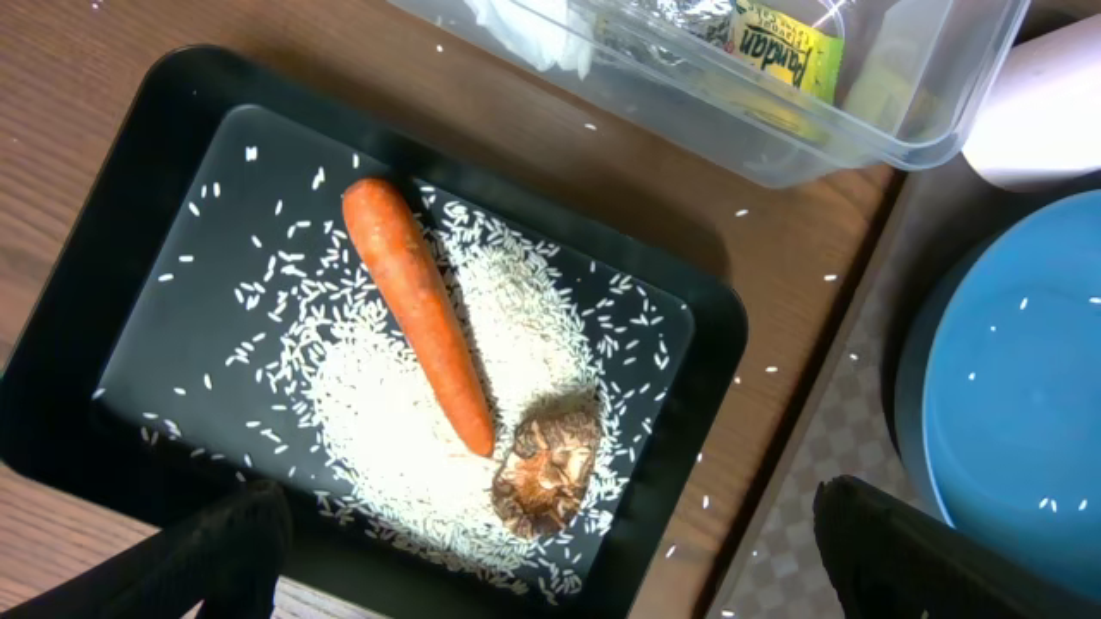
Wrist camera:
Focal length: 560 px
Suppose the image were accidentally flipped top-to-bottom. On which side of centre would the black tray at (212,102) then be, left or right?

Left.

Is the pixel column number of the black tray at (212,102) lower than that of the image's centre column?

Yes.

